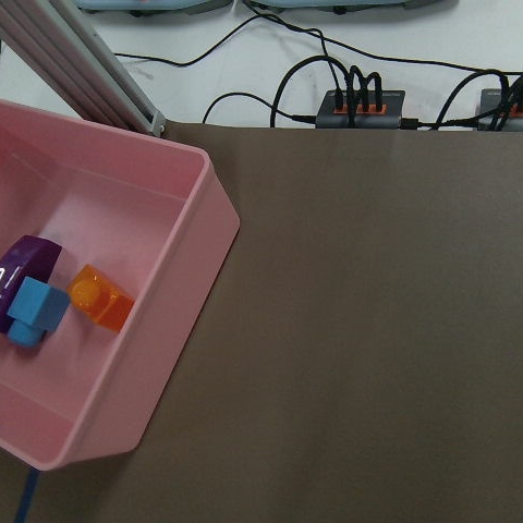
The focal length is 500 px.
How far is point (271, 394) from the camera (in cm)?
40.1
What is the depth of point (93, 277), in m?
0.440
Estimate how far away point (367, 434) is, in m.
0.373
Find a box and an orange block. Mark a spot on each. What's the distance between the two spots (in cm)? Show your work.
Box: at (136, 206), depth ≈ 49.5 cm
Orange block: at (98, 296), depth ≈ 40.8 cm
Gap across the image ≈ 8.3 cm
Depth gap = 49.5 - 40.8 = 8.7 cm
Straight-line distance = √(gap across the image² + depth gap²) = √(8.3² + 8.7²) = 12.0 cm
